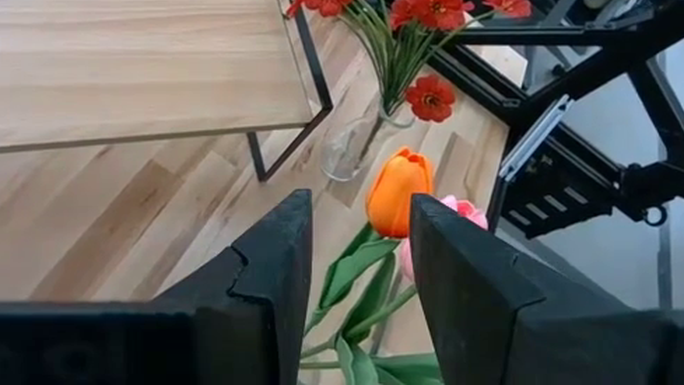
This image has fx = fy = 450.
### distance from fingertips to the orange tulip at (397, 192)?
About 0.118 m.

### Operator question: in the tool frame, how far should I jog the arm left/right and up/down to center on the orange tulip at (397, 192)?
Right 0.025 m; down 0.047 m.

